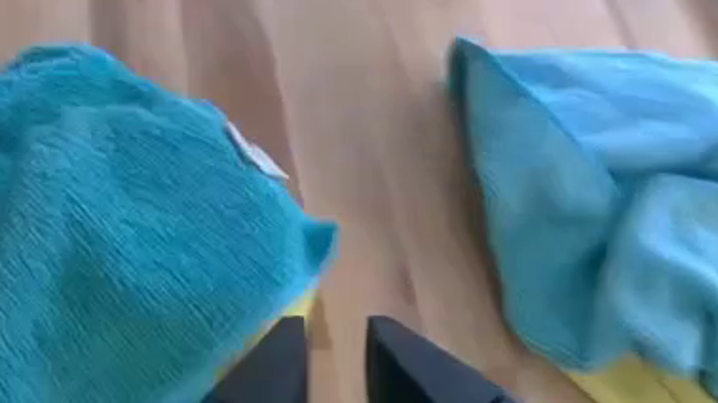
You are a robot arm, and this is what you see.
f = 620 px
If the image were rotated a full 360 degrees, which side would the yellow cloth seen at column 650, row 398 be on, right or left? right
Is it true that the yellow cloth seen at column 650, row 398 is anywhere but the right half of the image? no
